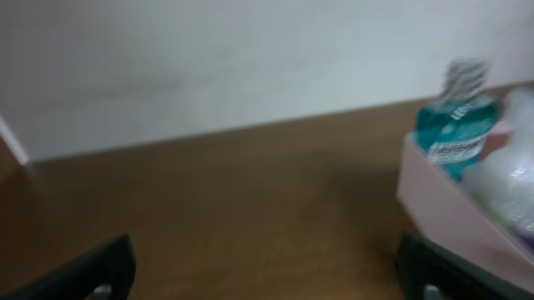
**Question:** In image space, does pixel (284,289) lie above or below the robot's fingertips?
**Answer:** Below.

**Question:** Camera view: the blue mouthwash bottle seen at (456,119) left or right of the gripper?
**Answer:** Right.

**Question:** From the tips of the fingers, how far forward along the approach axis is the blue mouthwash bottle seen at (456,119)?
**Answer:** 18.5 cm.

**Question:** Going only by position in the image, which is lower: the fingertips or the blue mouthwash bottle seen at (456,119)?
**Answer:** The fingertips.

